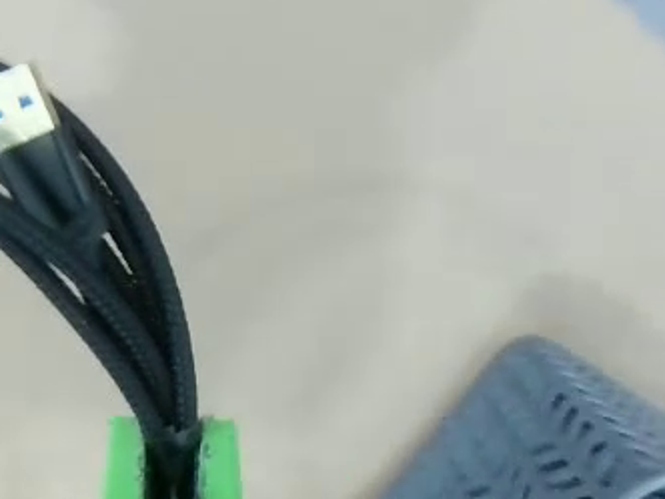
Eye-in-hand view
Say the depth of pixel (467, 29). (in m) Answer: About 0.279 m.
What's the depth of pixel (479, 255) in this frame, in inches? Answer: About 12.4 in.
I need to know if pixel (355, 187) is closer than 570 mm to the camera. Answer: Yes.
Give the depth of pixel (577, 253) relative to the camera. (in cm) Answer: About 32.2 cm.
